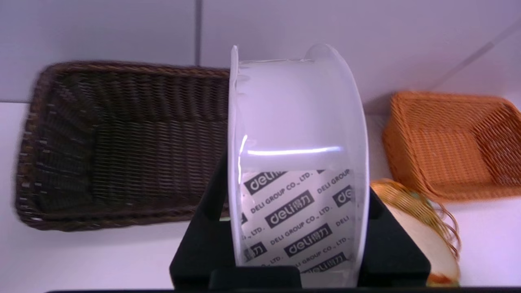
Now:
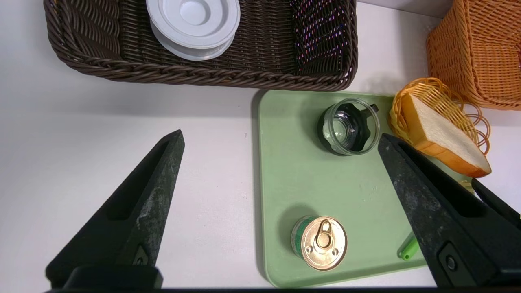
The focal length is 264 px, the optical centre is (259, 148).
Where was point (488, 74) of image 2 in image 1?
[450, 161]
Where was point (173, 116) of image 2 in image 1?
[136, 241]
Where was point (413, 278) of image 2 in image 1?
out of view
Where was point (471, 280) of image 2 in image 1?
on the gripper
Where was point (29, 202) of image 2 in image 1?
out of view
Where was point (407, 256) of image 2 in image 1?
out of view
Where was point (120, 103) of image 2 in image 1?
[87, 235]
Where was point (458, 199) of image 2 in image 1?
on the gripper
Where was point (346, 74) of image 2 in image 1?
hidden
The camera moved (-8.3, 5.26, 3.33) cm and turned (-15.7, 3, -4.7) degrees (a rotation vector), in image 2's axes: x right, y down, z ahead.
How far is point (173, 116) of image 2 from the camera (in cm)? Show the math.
Same point in image 1: (136, 241)
Lens distortion: small
Without the rotation = (136, 241) rotated by (15.7, -3, 4.7) degrees = (121, 156)
Disparity in x = 121 − 173 = -52 px
Pixels from centre = 121 − 259 = -138 px
Depth = (focal length × move right − pixels from centre × move ahead) / disparity = (264 × (-8.3) − (-138) × 3.33) / (-52) = (-2191.2 − (-459.54)) / (-52) = -1731.66 / (-52) = 33.3 cm
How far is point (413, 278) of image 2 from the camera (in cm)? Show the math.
Same point in image 1: out of view, so can't triangulate
Depth ≈ 40.1 cm
